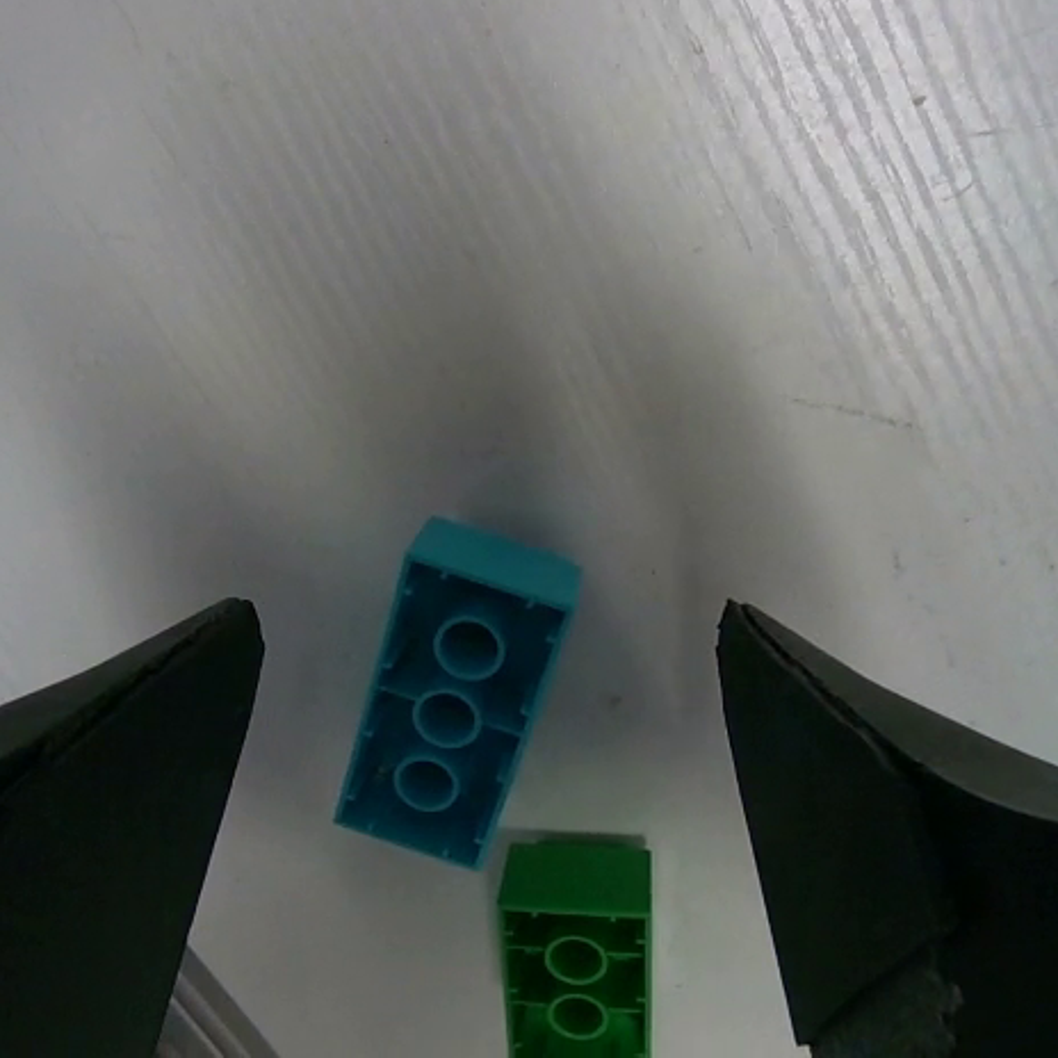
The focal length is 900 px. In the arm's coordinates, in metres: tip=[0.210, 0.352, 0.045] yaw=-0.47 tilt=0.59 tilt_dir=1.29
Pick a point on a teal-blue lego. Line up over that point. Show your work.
Teal-blue lego: pixel (461, 694)
Where the gripper would land: (498, 595)
Offset right in the image ≈ -0.007 m
Offset up in the image ≈ -0.020 m
Image right, in the arm's axes = (cos(yaw), sin(yaw)) = (cos(-0.47), sin(-0.47)) = (0.892, -0.453)
Image up, in the arm's axes = (-sin(yaw), cos(yaw)) = (0.453, 0.892)
Move = offset right * image right + offset up * image up = -0.007 * (0.892, -0.453) + (-0.020) * (0.453, 0.892) = (-0.015, -0.015) m
Target = tip + move = (0.210, 0.352) + (-0.015, -0.015) = (0.195, 0.337) m
Distance to move = sqrt((-0.015)^2 + (-0.015)^2) = 0.021 m
Already lined up (within 0.02 m)? 0.021 >= 0.02, so no
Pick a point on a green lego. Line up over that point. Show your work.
Green lego: pixel (578, 942)
Where the gripper would land: (498, 595)
Offset right in the image ≈ 0.016 m
Offset up in the image ≈ -0.085 m
Image right, in the arm's axes = (cos(yaw), sin(yaw)) = (cos(-0.47), sin(-0.47)) = (0.892, -0.453)
Image up, in the arm's axes = (-sin(yaw), cos(yaw)) = (0.453, 0.892)
Move = offset right * image right + offset up * image up = 0.016 * (0.892, -0.453) + (-0.085) * (0.453, 0.892) = (-0.024, -0.083) m
Target = tip + move = (0.210, 0.352) + (-0.024, -0.083) = (0.186, 0.269) m
Distance to move = sqrt((-0.024)^2 + (-0.083)^2) = 0.086 m
Already lined up (within 0.02 m)? 0.086 >= 0.02, so no
